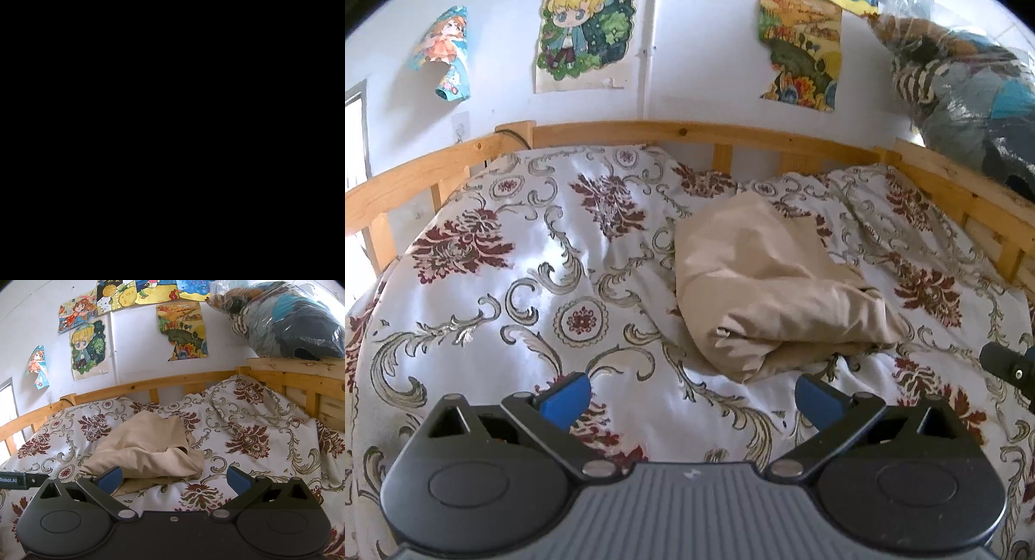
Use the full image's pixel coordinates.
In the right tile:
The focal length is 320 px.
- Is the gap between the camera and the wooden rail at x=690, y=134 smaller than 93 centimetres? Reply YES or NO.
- YES.
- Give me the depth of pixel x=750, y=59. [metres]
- From the viewpoint of this photo, pixel x=750, y=59 is 0.656 metres away.
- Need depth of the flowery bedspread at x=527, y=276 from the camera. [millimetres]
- Measured from the camera, the flowery bedspread at x=527, y=276 is 342 millimetres away.
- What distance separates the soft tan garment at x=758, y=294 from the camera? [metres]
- The estimated depth of the soft tan garment at x=758, y=294 from the camera is 0.278 metres.
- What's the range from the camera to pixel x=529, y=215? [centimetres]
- In camera coordinates, pixel x=529, y=215 has a depth of 43.1 centimetres.
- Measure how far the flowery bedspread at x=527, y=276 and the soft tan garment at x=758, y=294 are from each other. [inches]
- The flowery bedspread at x=527, y=276 and the soft tan garment at x=758, y=294 are 10.4 inches apart.
